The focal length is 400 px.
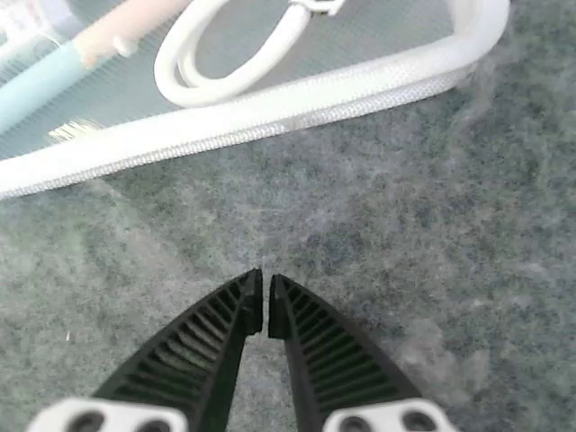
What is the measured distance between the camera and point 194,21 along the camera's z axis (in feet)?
0.545

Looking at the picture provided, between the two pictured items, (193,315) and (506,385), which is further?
(506,385)

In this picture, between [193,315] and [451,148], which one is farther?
[451,148]

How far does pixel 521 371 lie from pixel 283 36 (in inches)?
6.00

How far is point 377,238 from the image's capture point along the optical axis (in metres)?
0.156

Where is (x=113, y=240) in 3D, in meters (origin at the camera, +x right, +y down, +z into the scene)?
(-0.075, 0.010, 0.168)

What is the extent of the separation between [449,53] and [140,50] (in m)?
0.129

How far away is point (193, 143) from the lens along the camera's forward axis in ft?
0.535

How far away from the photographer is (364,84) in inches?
5.98

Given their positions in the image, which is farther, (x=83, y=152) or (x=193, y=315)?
(x=83, y=152)

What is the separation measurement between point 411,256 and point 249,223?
6.5 cm

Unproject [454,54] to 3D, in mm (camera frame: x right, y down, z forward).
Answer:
(57, -59, 148)

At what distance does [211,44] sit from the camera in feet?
0.582

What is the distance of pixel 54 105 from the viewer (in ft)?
0.593

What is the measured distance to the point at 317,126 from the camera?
165 mm

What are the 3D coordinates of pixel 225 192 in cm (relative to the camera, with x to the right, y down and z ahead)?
(-2.9, -1.0, 16.5)

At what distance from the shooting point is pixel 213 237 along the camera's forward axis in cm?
16.2

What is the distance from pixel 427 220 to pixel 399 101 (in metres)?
0.048

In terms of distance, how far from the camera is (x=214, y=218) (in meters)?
0.163

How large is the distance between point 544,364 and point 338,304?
7.4cm

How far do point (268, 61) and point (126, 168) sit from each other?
7.5cm
